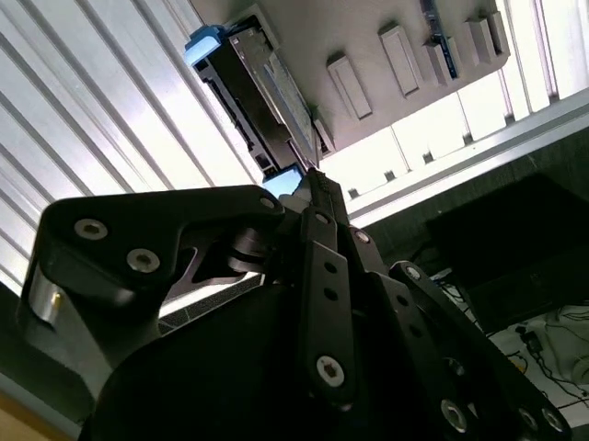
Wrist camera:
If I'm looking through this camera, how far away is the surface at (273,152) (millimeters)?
190 millimeters, roughly.
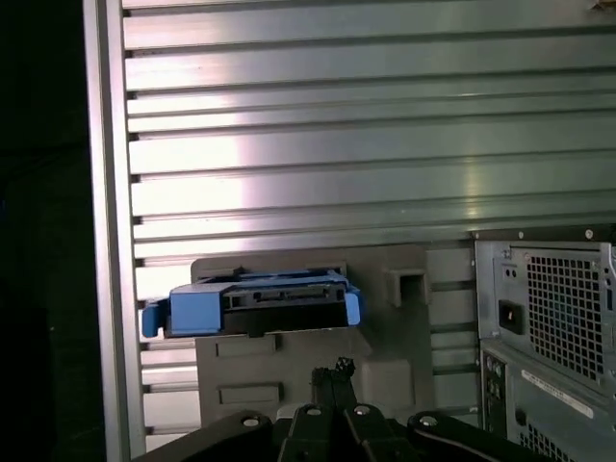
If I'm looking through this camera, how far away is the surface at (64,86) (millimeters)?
1160 millimeters, roughly.
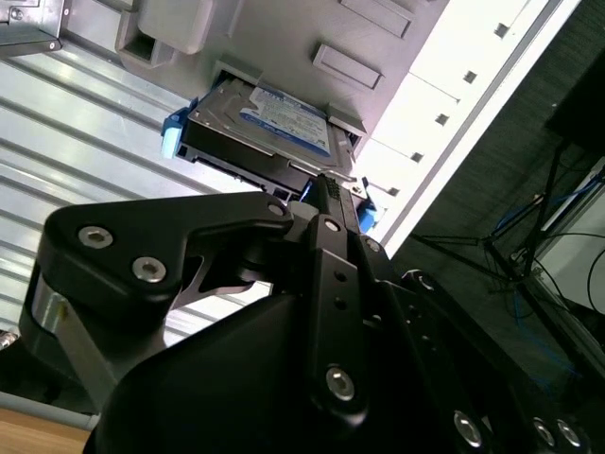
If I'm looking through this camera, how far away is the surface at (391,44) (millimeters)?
295 millimeters, roughly.
